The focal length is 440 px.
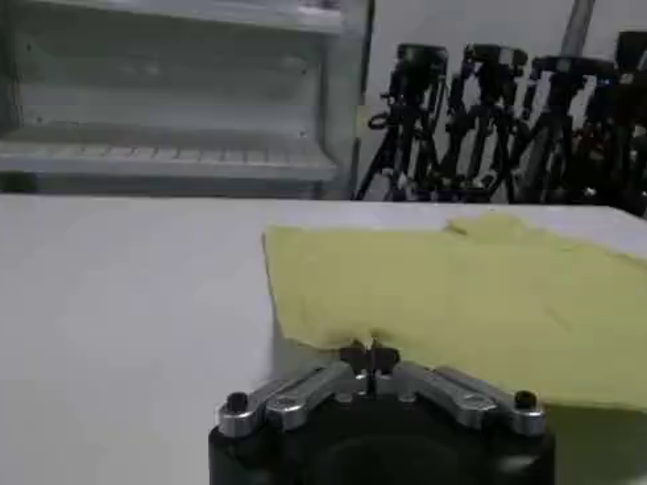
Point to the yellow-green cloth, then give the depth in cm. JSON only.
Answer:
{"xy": [511, 310], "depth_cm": 42.7}

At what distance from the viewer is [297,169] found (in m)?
1.13

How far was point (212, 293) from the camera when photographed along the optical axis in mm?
443

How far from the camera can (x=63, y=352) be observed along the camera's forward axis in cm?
34.5

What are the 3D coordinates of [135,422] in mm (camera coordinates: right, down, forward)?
(-124, 118, 288)

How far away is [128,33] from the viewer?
1.30 meters

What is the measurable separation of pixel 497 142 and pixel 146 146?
1123mm

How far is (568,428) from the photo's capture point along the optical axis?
30.5 centimetres

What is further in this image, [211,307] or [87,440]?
[211,307]

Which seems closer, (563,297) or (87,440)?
(87,440)

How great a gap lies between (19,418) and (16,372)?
1.98 inches

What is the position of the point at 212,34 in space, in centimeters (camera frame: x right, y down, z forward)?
(-33.4, -62.9, 133.5)

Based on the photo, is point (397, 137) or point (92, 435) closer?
point (92, 435)

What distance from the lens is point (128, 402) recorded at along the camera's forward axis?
303 millimetres

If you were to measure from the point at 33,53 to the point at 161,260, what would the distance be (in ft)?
3.80

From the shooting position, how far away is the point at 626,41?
1767 mm

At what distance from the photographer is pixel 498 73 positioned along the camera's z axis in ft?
4.33

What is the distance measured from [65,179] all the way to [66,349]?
4.055 feet
